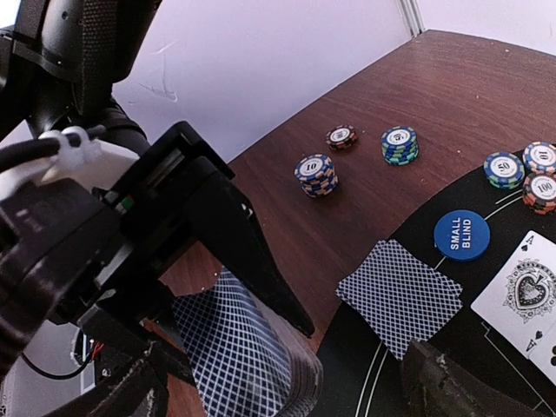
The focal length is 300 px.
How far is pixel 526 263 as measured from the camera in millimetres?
166

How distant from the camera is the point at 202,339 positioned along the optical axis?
11.7cm

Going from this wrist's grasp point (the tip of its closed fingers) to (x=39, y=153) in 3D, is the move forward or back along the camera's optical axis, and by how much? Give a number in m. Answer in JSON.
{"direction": "back", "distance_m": 0.041}

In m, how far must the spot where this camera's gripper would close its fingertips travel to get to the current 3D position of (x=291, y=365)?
0.002

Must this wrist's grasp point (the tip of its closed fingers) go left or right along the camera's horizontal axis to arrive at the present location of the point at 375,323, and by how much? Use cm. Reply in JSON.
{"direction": "right", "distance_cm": 6.8}

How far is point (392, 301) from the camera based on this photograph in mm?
207

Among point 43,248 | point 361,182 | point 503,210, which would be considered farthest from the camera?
point 361,182

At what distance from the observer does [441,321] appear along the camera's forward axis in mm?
177

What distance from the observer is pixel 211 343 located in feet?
0.371

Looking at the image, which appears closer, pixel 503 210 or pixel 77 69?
pixel 77 69

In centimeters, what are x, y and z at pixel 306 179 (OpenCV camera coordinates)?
(2.5, -2.8, 31.2)

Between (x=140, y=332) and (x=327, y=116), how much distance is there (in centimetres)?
39.1

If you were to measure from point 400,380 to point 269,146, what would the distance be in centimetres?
36.7

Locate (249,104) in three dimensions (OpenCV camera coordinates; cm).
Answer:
(-5.7, -17.9, 50.0)

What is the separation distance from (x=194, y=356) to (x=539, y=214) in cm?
26.9

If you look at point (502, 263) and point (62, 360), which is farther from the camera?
point (62, 360)

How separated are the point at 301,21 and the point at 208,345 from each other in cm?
51.6

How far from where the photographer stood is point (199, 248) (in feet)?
1.200

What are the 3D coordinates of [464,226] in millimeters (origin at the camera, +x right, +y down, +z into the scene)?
(150, 17, 211)

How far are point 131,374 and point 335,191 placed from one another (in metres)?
0.277

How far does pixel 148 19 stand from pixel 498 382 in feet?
0.930

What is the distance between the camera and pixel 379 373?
17.7cm

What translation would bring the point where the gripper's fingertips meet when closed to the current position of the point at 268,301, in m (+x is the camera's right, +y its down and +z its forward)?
(-0.007, -0.017, 0.019)

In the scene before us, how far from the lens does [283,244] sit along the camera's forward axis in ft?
0.998

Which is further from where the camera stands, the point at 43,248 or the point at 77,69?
the point at 77,69

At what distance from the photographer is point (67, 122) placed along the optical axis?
0.118m

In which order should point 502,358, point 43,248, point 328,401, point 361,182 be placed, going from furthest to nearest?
1. point 361,182
2. point 328,401
3. point 502,358
4. point 43,248
